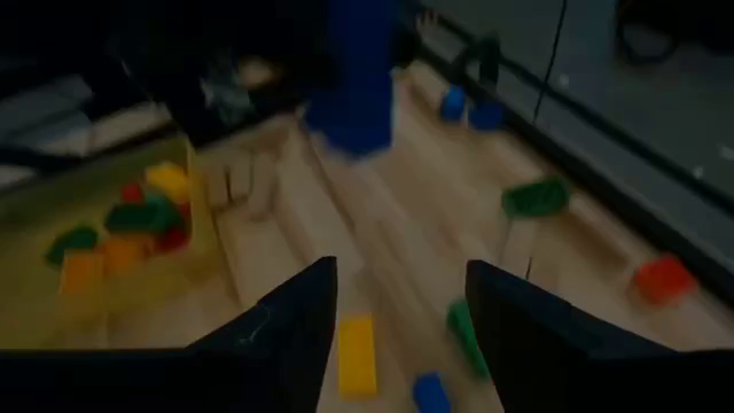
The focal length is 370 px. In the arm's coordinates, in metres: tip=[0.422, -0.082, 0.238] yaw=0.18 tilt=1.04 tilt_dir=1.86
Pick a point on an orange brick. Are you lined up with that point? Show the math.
Orange brick: pixel (663, 280)
Where the gripper would land, going straight down: below the picture
Gap right in the picture ≈ 0.208 m
Gap up in the picture ≈ 0.097 m
Picture right, in the arm's axes = (cos(yaw), sin(yaw)) = (cos(0.18), sin(0.18)) = (0.984, 0.179)
Picture up, in the arm's axes = (-sin(yaw), cos(yaw)) = (-0.179, 0.984)
Move = gap right × picture right + gap up × picture up = 0.208 × (0.984, 0.179) + 0.097 × (-0.179, 0.984) = (0.187, 0.133) m
Target = tip + move = (0.422, -0.082) + (0.187, 0.133) = (0.609, 0.051) m
Distance to move = √(0.187² + 0.133²) = 0.229 m
Lined up (within 0.02 m)? 0.229 ≥ 0.02, so no
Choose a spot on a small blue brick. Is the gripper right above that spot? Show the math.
Small blue brick: pixel (454, 98)
Where the gripper would land, going straight down: below the picture
Gap right in the picture ≈ 0.063 m
Gap up in the picture ≈ 0.368 m
Picture right, in the arm's axes = (cos(yaw), sin(yaw)) = (cos(0.18), sin(0.18)) = (0.984, 0.179)
Picture up, in the arm's axes = (-sin(yaw), cos(yaw)) = (-0.179, 0.984)
Move = gap right × picture right + gap up × picture up = 0.063 × (0.984, 0.179) + 0.368 × (-0.179, 0.984) = (-0.004, 0.373) m
Target = tip + move = (0.422, -0.082) + (-0.004, 0.373) = (0.418, 0.291) m
Distance to move = √((-0.004)² + 0.373²) = 0.373 m
Lined up (within 0.02 m)? 0.373 ≥ 0.02, so no
